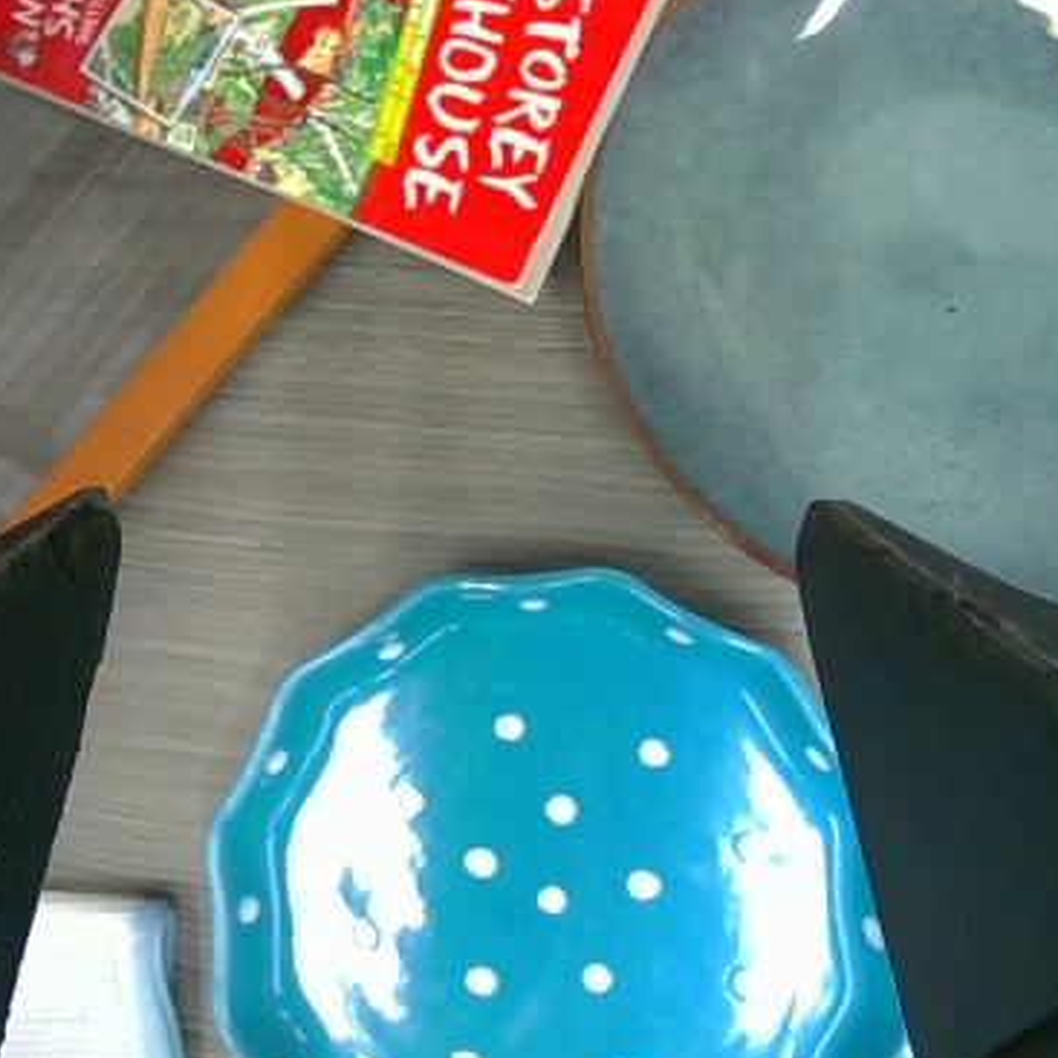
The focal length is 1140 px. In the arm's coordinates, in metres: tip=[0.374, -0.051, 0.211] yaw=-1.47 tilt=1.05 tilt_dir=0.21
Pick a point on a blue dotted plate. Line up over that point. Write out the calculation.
Blue dotted plate: at (533, 831)
Where the gripper would land: (596, 550)
Offset right in the image ≈ -0.019 m
Offset up in the image ≈ -0.079 m
Image right, in the arm's axes = (cos(yaw), sin(yaw)) = (cos(-1.47), sin(-1.47)) = (0.101, -0.995)
Image up, in the arm's axes = (-sin(yaw), cos(yaw)) = (0.995, 0.101)
Move = offset right × image right + offset up × image up = -0.019 × (0.101, -0.995) + (-0.079) × (0.995, 0.101) = (-0.081, 0.011) m
Target = tip + move = (0.374, -0.051) + (-0.081, 0.011) = (0.293, -0.040) m
Length of the move = √((-0.081)² + 0.011²) = 0.082 m
Lined up to begin with (within 0.02 m)? 0.082 ≥ 0.02, so no
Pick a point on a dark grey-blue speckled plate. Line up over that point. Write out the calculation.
Dark grey-blue speckled plate: at (995, 224)
Where the gripper would land: (596, 550)
Offset right in the image ≈ 0.116 m
Offset up in the image ≈ 0.091 m
Image right, in the arm's axes = (cos(yaw), sin(yaw)) = (cos(-1.47), sin(-1.47)) = (0.101, -0.995)
Image up, in the arm's axes = (-sin(yaw), cos(yaw)) = (0.995, 0.101)
Move = offset right × image right + offset up × image up = 0.116 × (0.101, -0.995) + 0.091 × (0.995, 0.101) = (0.102, -0.106) m
Target = tip + move = (0.374, -0.051) + (0.102, -0.106) = (0.476, -0.157) m
Length of the move = √(0.102² + (-0.106)²) = 0.147 m
Lined up to begin with (within 0.02 m)? 0.147 ≥ 0.02, so no
